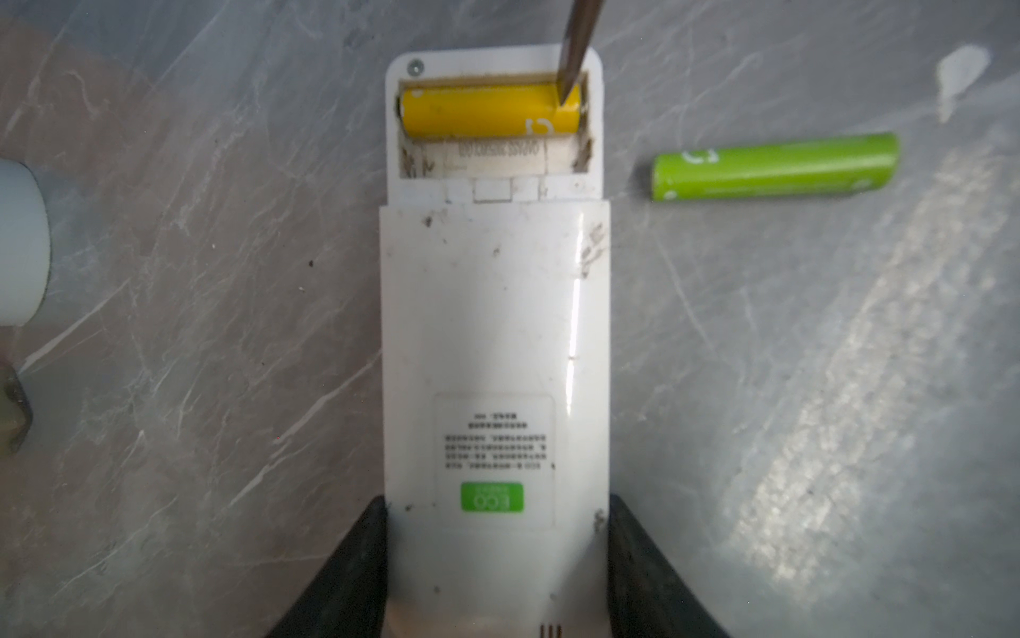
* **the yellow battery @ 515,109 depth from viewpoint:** 0.084 meters
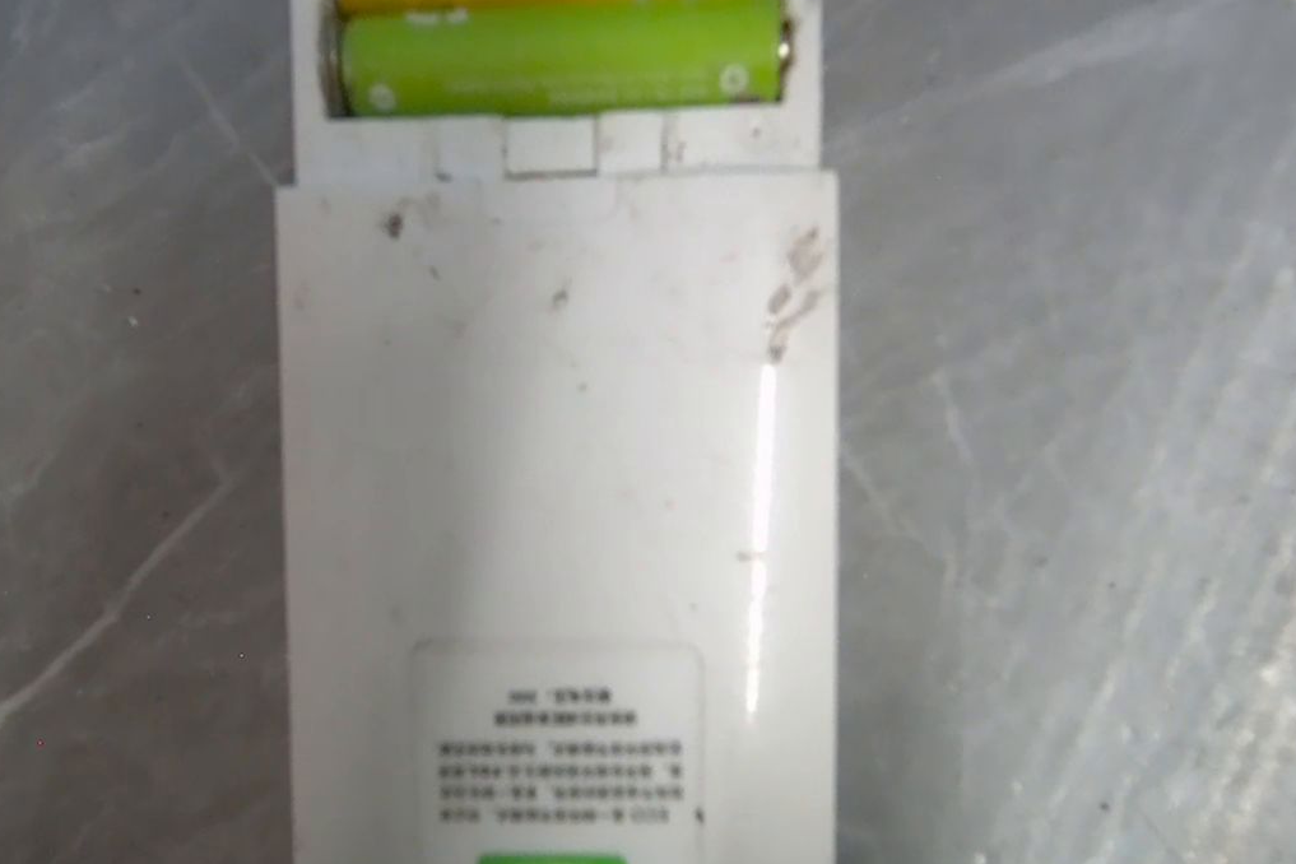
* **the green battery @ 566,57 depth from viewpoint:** 0.083 meters
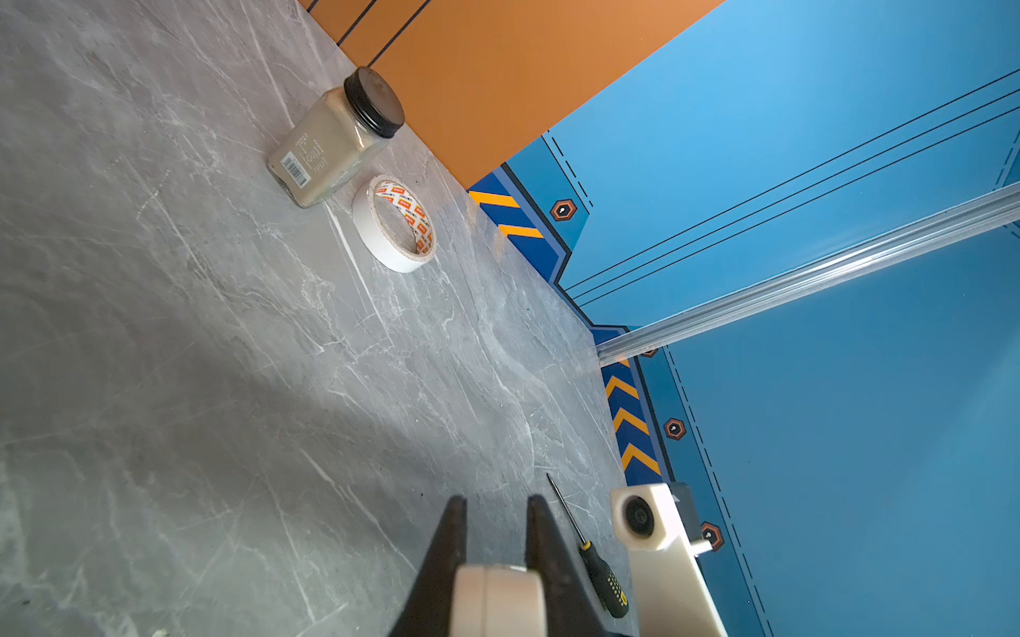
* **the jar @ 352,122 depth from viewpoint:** 0.245 meters
